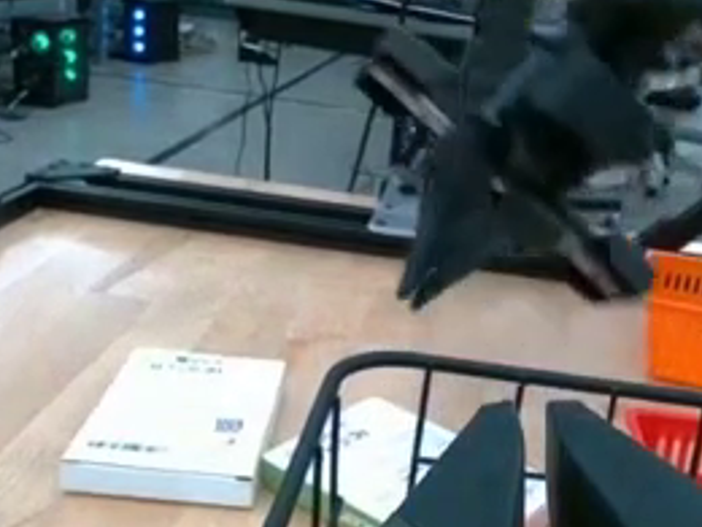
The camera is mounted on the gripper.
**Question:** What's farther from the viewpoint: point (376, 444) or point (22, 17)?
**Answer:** point (22, 17)

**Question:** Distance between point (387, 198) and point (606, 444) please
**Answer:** 0.701 m

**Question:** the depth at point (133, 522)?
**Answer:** 0.376 m

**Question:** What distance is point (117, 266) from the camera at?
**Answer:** 0.646 m

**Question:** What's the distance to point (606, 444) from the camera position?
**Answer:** 0.088 m

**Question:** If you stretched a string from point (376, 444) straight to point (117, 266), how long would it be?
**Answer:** 0.300 m

